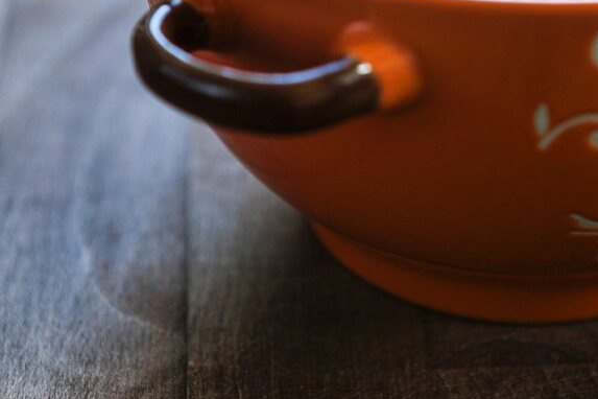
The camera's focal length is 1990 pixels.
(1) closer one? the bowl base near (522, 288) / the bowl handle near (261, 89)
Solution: the bowl handle
